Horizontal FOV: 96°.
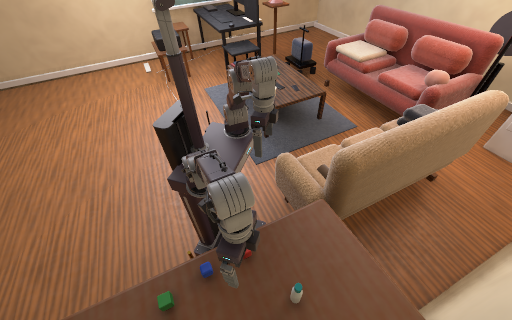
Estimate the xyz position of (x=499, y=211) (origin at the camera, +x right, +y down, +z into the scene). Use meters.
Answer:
(2.174, 0.460, 2.077)

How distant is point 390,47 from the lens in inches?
119.05

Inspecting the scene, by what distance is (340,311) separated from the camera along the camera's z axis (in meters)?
0.84

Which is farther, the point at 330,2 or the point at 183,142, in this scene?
the point at 330,2

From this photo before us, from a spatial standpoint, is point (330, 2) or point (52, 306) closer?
point (52, 306)

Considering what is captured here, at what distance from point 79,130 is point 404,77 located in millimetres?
4192

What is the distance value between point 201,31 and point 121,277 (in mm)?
4650

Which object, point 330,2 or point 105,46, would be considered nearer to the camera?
point 105,46

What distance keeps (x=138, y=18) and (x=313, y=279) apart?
510.2 centimetres

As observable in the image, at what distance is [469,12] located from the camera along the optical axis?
3.17 m

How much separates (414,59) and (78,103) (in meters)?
4.80

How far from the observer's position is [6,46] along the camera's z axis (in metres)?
3.73

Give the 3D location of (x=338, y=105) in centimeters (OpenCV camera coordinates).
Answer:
(119.2, -78.8, 336.2)

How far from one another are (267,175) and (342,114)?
1.52 metres

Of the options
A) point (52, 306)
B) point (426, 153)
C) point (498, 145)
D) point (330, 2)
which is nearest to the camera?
point (426, 153)

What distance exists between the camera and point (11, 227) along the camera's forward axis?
7.011ft

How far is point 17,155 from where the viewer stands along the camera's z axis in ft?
9.31

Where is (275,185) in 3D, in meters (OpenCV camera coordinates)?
(0.199, 0.260, 2.373)

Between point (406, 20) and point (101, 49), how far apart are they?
4941 millimetres

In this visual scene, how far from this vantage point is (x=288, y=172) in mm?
1654

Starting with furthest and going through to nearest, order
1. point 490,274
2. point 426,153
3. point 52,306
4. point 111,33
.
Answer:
point 111,33, point 52,306, point 426,153, point 490,274

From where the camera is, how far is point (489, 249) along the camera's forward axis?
1.84 m

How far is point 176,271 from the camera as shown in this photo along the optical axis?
0.96 metres
